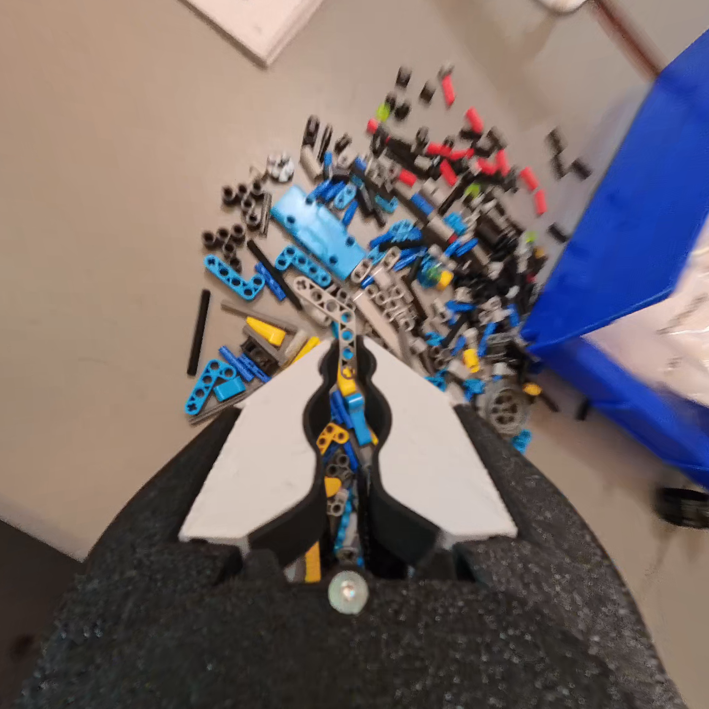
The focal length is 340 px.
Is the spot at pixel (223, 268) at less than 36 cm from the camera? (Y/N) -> Y
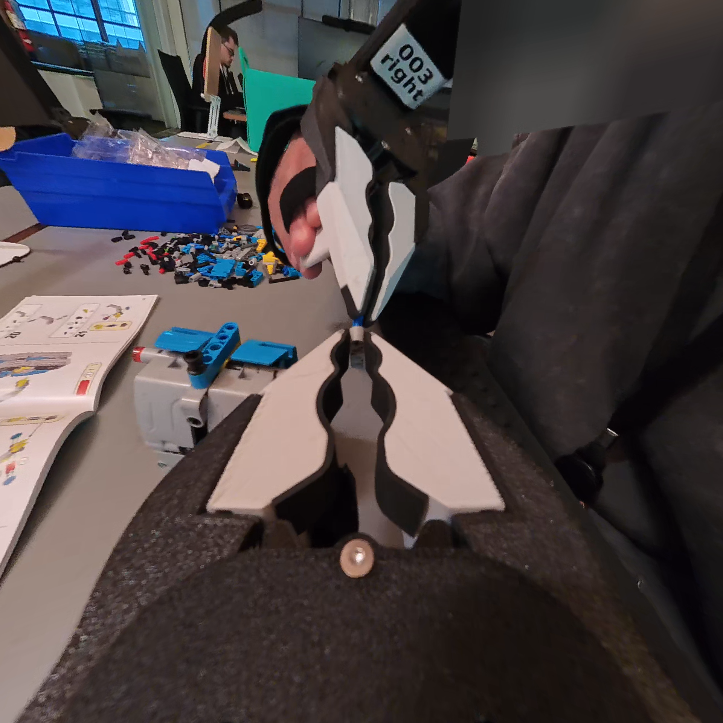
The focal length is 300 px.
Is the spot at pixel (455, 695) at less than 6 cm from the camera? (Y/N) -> Y
